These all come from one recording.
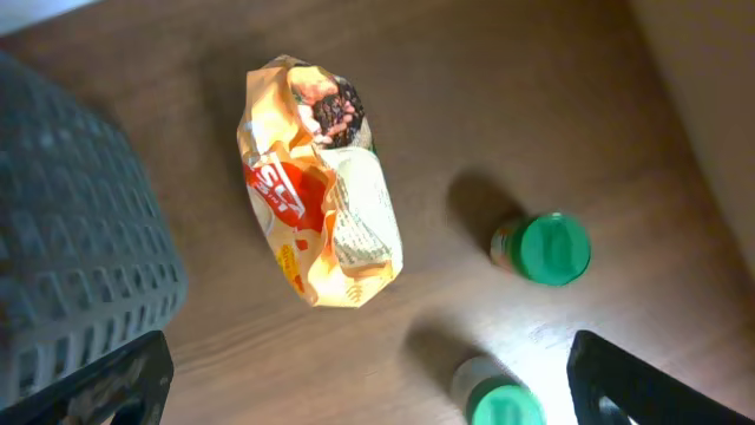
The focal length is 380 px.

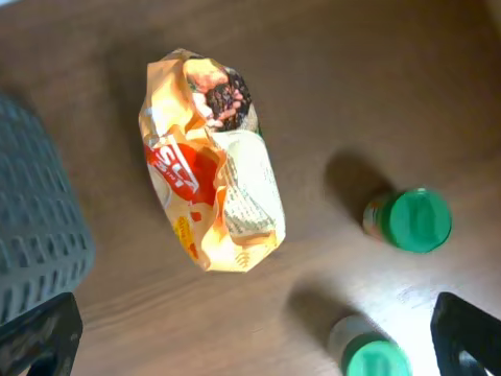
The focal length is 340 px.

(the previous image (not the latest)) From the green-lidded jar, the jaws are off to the left as seen in the photo.
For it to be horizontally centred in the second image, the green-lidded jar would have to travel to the left.
